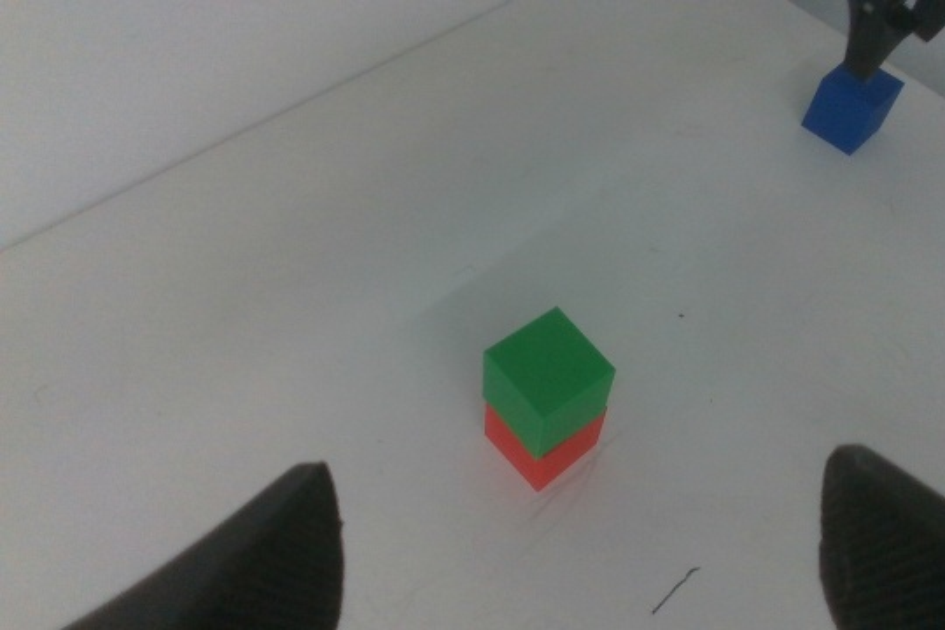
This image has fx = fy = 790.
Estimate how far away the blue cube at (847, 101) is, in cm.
64.9
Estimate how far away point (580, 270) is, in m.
0.587
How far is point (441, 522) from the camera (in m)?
0.469
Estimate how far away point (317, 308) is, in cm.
55.7
